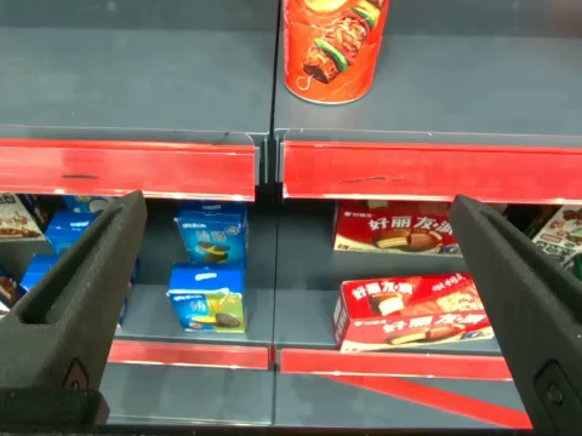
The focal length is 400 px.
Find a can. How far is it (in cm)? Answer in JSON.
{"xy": [335, 28], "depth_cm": 23.2}
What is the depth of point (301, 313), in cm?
55.6
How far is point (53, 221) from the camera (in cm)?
51.2
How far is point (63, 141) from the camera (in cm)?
26.9
